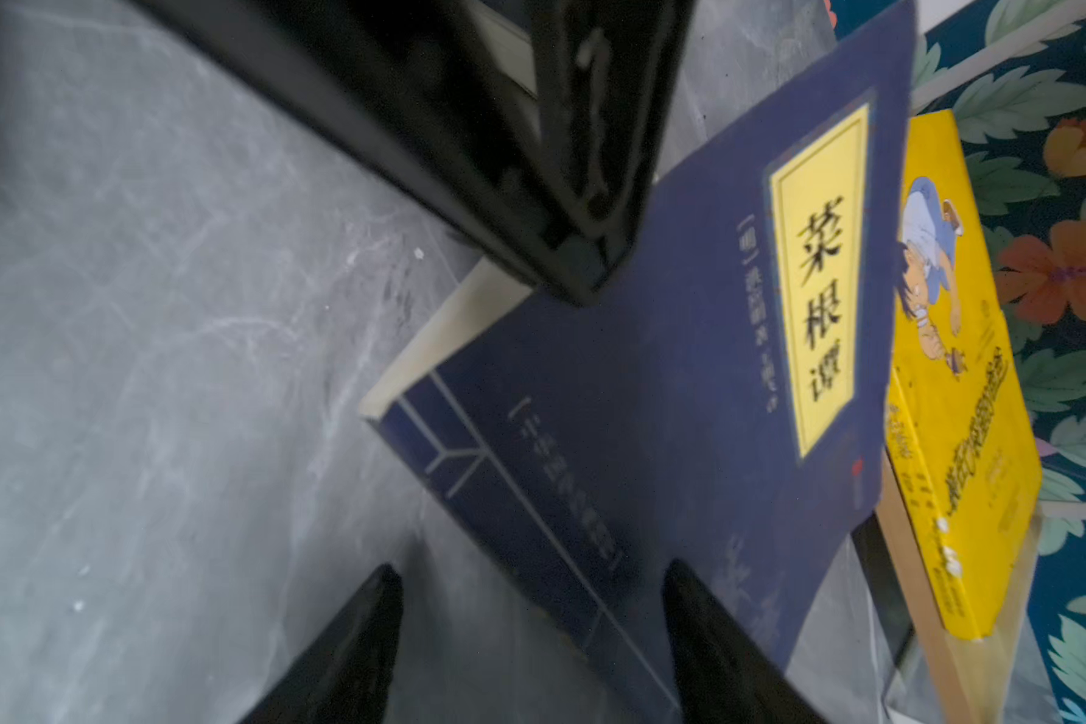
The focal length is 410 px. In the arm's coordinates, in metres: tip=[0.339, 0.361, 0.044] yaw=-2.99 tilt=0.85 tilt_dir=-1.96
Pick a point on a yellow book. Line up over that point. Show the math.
Yellow book: pixel (962, 448)
Spot straight below the gripper: (471, 553)
Gap right in the image ≈ 0.223 m
Gap up in the image ≈ 0.027 m
Image right, in the arm's axes = (cos(yaw), sin(yaw)) = (cos(-2.99), sin(-2.99)) = (-0.989, -0.151)
Image up, in the arm's axes = (-sin(yaw), cos(yaw)) = (0.151, -0.989)
Move = gap right × image right + gap up × image up = 0.223 × (-0.989, -0.151) + 0.027 × (0.151, -0.989) = (-0.216, -0.060) m
Goal = tip + move = (0.339, 0.361) + (-0.216, -0.060) = (0.123, 0.301) m
Distance to move = √((-0.216)² + (-0.060)²) = 0.224 m
Lined up to begin with (within 0.02 m)? 0.224 ≥ 0.02, so no
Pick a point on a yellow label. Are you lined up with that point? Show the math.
Yellow label: pixel (820, 182)
Spot straight below the gripper: (471, 553)
Gap right in the image ≈ 0.063 m
Gap up in the image ≈ 0.092 m
Image right, in the arm's axes = (cos(yaw), sin(yaw)) = (cos(-2.99), sin(-2.99)) = (-0.989, -0.151)
Image up, in the arm's axes = (-sin(yaw), cos(yaw)) = (0.151, -0.989)
Move = gap right × image right + gap up × image up = 0.063 × (-0.989, -0.151) + 0.092 × (0.151, -0.989) = (-0.048, -0.101) m
Goal = tip + move = (0.339, 0.361) + (-0.048, -0.101) = (0.291, 0.260) m
Distance to move = √((-0.048)² + (-0.101)²) = 0.112 m
Lined up (within 0.02 m)? 0.112 ≥ 0.02, so no
